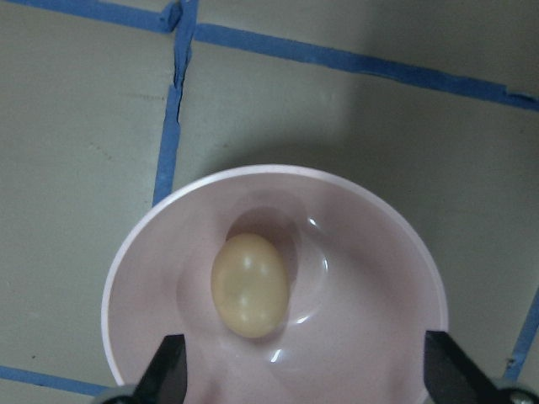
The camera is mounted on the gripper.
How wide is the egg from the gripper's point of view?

I'd estimate 41mm.

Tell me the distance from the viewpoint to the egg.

Looks like 200mm.

